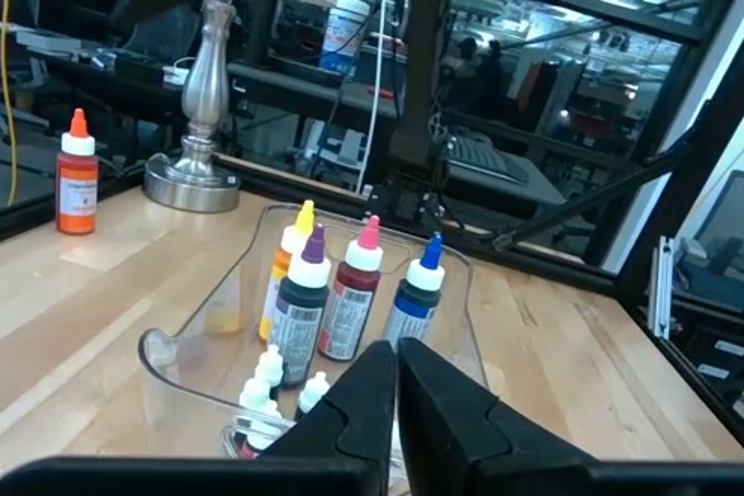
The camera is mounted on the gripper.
Is the red bottle near (x=359, y=276) narrow enough for gripper fingers that max out at 1 centimetre? True or false?
false
Where the red bottle near (x=359, y=276) currently is, that's where the purple bottle near (x=303, y=293) should go; what's the move in the camera's left/right, up/down and forward/back directions?
3.9 centimetres to the right, 1.1 centimetres up, 4.3 centimetres forward
